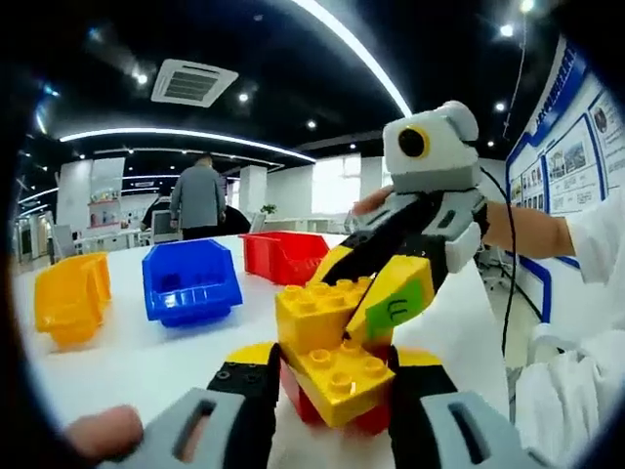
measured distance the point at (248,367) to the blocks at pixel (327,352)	0.04 m
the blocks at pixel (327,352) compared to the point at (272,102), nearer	the blocks at pixel (327,352)
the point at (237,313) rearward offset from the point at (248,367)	0.16 m
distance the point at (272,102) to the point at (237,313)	3.40 m
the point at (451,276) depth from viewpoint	0.41 m
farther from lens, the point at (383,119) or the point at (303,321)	the point at (383,119)
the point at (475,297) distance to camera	0.28 m
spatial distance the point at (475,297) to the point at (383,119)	3.86 m
